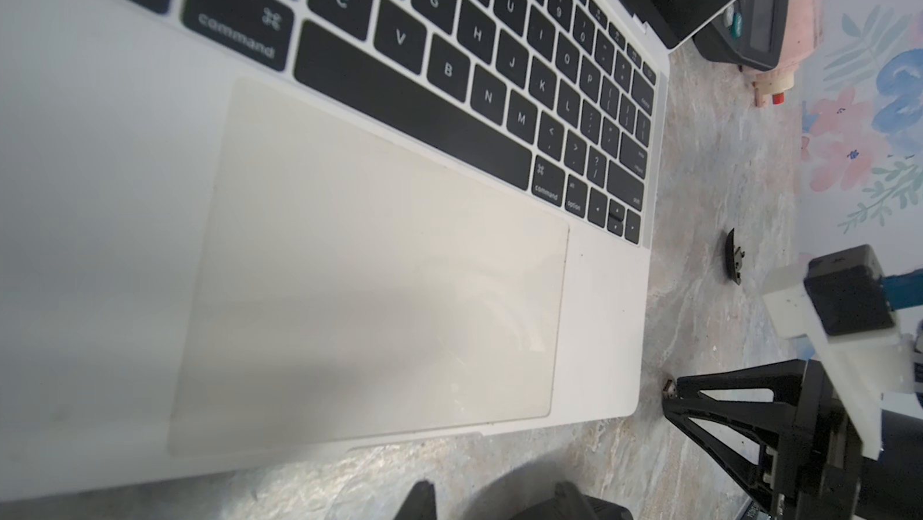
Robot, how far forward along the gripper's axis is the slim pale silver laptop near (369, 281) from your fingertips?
4.5 cm
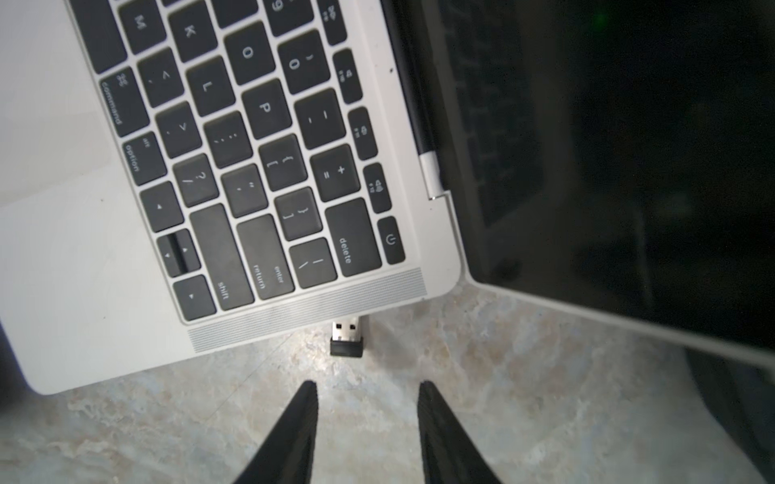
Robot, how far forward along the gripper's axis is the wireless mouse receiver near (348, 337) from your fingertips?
2.7 cm
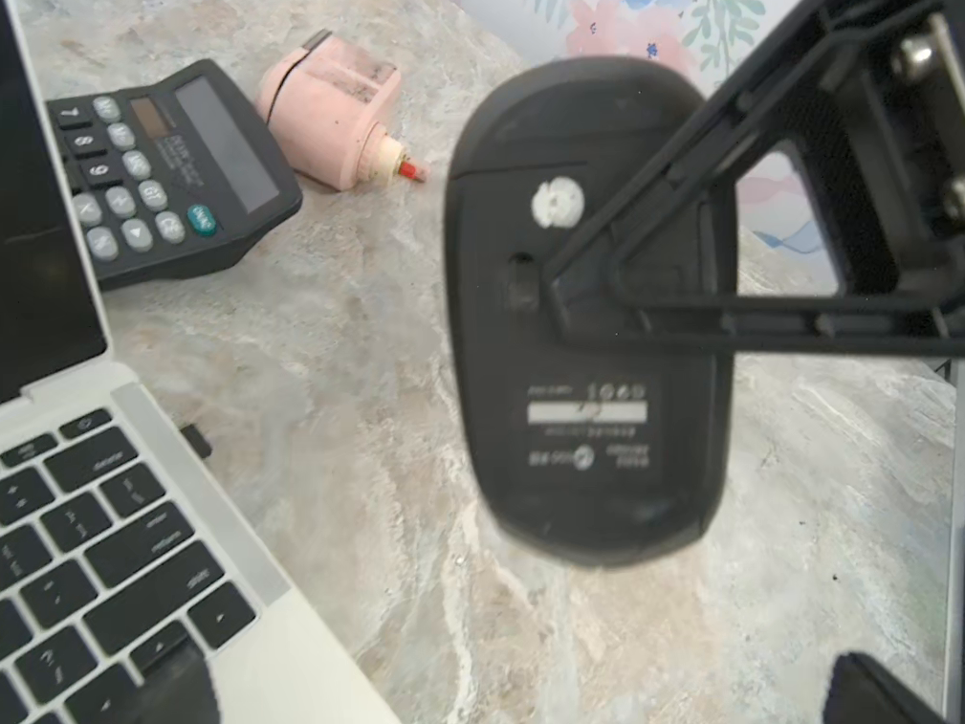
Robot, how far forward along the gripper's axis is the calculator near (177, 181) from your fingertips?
25.3 cm
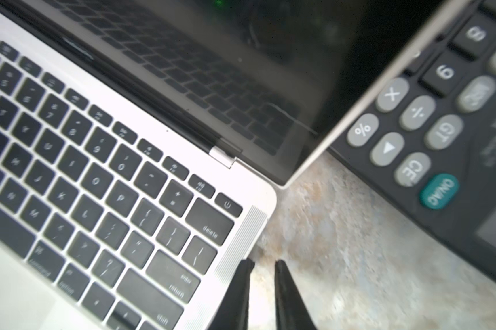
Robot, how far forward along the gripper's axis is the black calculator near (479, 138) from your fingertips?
2.2 cm
